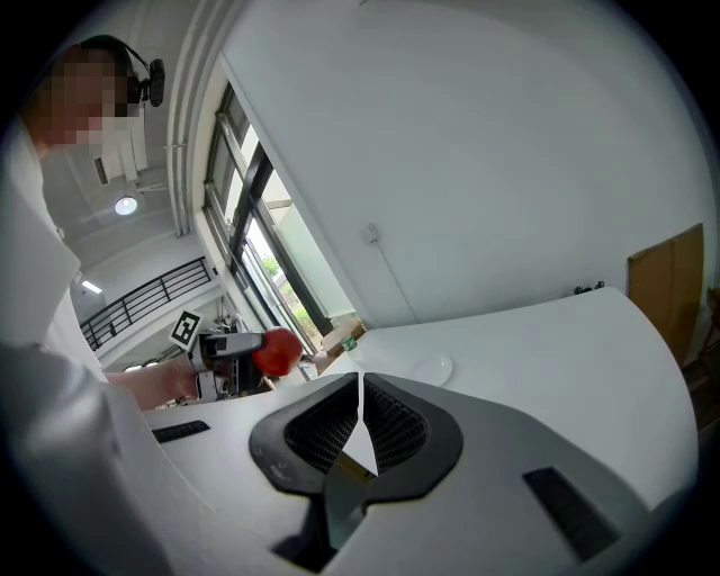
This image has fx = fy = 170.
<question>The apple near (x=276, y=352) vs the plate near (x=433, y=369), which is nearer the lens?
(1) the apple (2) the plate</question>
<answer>1</answer>
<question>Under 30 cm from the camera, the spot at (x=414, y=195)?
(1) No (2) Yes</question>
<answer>1</answer>
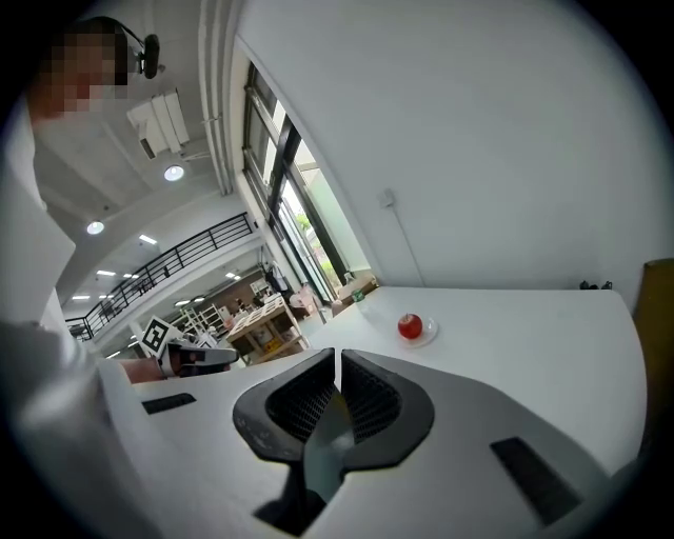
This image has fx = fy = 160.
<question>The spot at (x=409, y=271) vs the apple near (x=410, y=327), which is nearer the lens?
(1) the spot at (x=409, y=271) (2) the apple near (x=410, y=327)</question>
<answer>2</answer>
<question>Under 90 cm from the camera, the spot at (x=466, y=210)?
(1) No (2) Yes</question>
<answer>2</answer>
